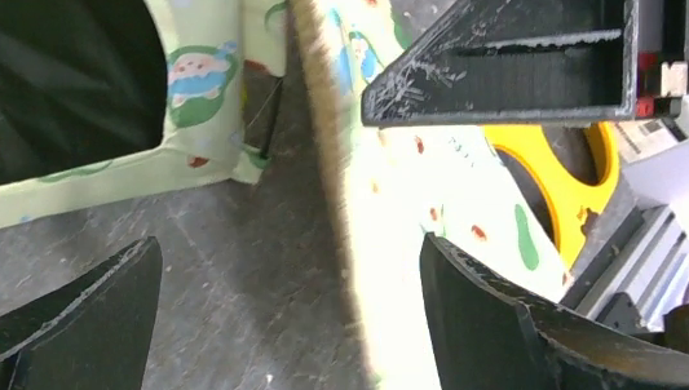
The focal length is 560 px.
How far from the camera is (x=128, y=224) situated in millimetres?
334

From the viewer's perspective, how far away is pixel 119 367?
0.364ft

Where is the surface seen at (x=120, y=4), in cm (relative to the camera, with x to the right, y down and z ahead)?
(-13.3, -11.4, 31.8)

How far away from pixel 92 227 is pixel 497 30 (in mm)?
254

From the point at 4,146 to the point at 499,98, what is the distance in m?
0.269

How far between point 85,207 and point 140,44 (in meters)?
0.104

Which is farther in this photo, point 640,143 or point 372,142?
point 640,143

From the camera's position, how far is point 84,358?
9.2cm

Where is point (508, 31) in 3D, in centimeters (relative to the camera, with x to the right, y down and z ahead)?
(5.1, -5.2, 17.9)

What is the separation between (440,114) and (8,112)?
25.3 cm

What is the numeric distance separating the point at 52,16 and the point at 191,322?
20.4 centimetres

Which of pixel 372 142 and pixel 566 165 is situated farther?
pixel 566 165

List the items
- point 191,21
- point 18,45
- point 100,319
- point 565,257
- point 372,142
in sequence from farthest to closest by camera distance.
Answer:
point 565,257 → point 18,45 → point 191,21 → point 372,142 → point 100,319

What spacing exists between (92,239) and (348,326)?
0.191 meters

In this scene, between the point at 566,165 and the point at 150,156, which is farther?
the point at 566,165

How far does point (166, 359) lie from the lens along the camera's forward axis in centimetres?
32.6

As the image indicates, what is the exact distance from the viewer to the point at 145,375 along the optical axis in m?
0.317

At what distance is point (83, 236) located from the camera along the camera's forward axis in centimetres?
31.7

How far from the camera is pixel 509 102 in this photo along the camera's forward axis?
182 mm

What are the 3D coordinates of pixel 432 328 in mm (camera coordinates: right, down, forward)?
(21, 32, 139)

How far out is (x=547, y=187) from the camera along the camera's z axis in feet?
1.774

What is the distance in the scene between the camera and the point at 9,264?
28.9 cm

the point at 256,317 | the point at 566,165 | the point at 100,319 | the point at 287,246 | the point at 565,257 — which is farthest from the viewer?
the point at 566,165
